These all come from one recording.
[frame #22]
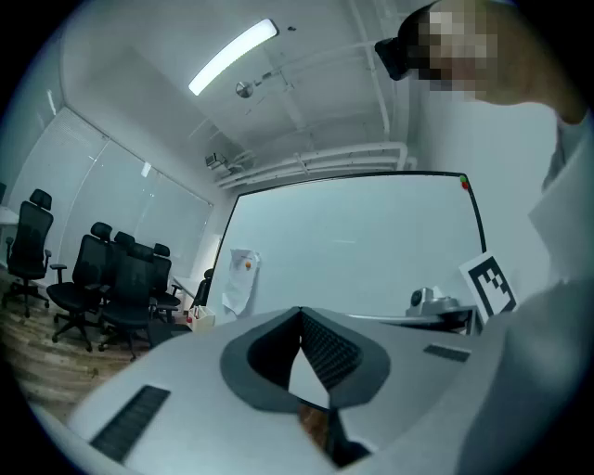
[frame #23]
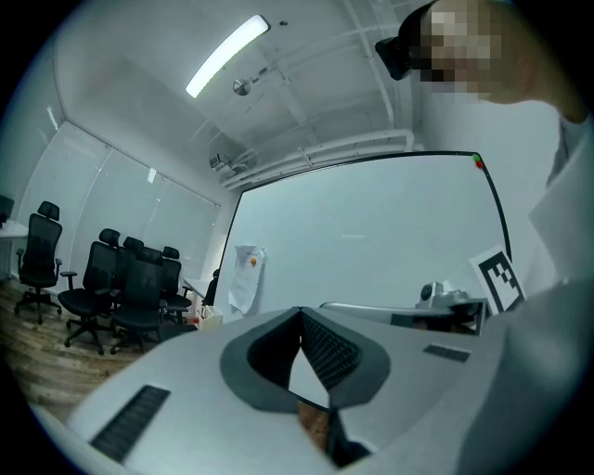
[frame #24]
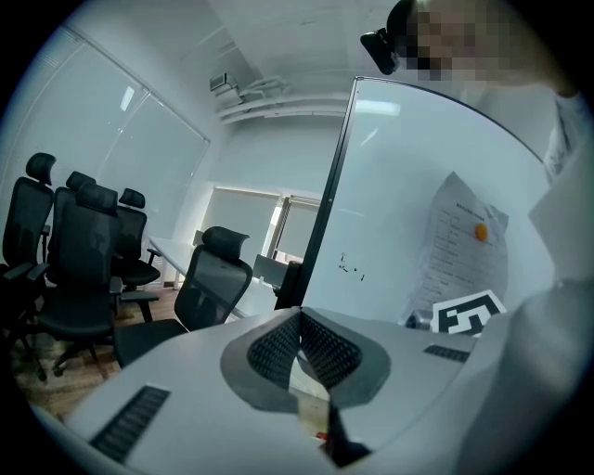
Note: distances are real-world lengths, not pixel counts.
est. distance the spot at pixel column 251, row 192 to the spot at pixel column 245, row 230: 511mm
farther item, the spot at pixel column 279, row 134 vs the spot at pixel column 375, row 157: the spot at pixel column 279, row 134
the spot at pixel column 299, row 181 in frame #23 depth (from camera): 591mm
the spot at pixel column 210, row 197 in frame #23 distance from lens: 2473mm
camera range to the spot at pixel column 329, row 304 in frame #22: 408mm
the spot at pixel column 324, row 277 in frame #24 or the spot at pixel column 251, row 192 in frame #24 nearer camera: the spot at pixel column 324, row 277 in frame #24
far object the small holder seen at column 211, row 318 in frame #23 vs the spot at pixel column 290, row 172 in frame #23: the spot at pixel column 290, row 172 in frame #23
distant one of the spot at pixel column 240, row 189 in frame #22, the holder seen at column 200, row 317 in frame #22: the spot at pixel column 240, row 189 in frame #22
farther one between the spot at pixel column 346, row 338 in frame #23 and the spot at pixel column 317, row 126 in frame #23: the spot at pixel column 317, row 126 in frame #23
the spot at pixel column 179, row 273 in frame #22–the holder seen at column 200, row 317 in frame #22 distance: 2229mm
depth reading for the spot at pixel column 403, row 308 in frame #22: 314mm
